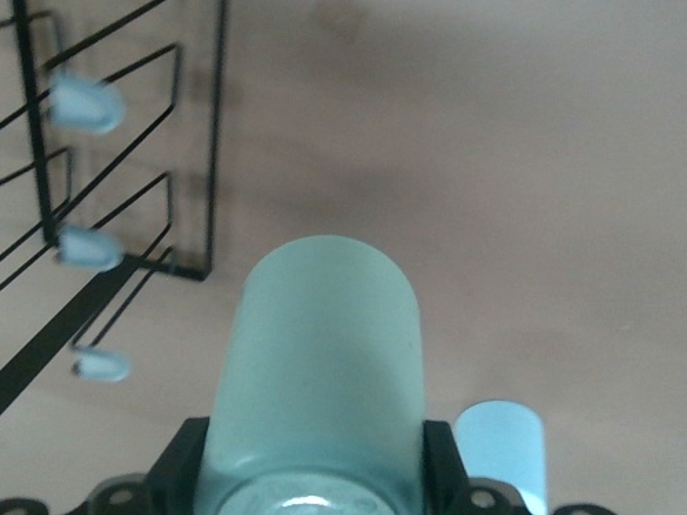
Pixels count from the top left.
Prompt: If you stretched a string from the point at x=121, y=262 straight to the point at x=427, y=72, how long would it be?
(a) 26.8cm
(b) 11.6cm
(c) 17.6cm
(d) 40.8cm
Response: a

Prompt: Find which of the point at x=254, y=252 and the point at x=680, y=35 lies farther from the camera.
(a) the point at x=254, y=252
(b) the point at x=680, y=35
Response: a

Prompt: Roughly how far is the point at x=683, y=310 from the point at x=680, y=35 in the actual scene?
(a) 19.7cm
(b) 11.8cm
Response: a

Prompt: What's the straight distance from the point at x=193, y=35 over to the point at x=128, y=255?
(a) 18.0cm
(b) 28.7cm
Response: a

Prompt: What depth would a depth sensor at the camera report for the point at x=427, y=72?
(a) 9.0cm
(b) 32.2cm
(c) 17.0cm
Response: b

